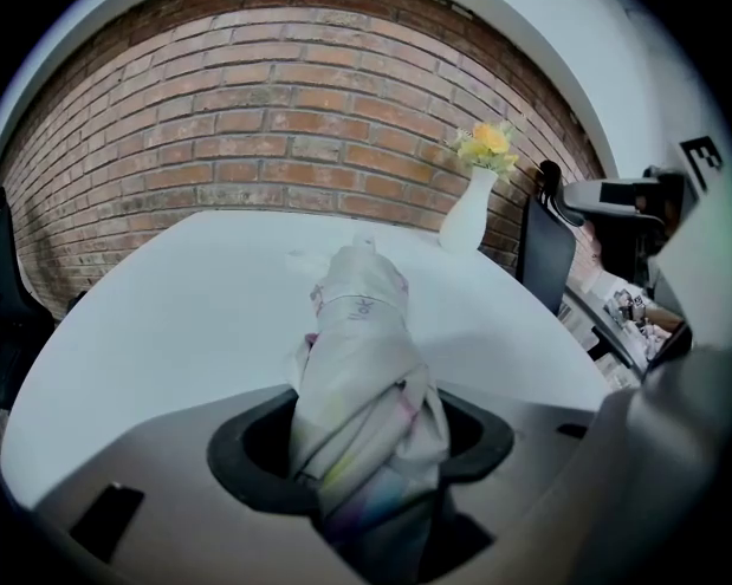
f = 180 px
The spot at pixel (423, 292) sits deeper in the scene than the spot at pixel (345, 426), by 19.3 centimeters.
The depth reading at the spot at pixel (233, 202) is 36.3 centimeters.
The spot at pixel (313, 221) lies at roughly 38.8 centimeters from the camera.
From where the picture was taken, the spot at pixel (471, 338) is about 20.1 centimeters away.
